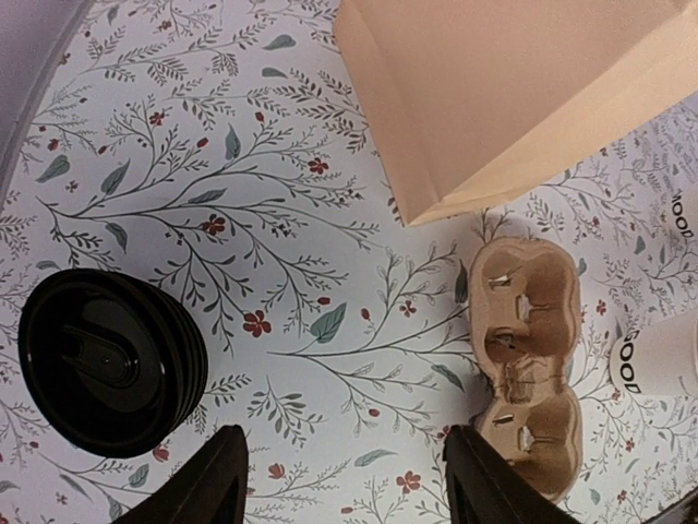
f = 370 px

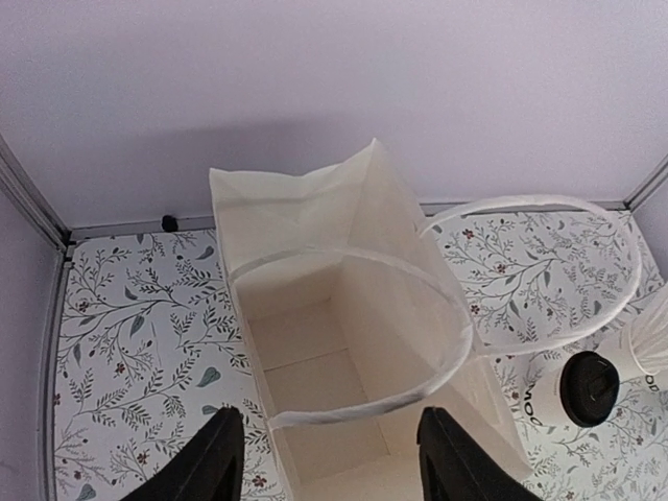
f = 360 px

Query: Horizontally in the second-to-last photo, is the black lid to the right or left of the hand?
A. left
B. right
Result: A
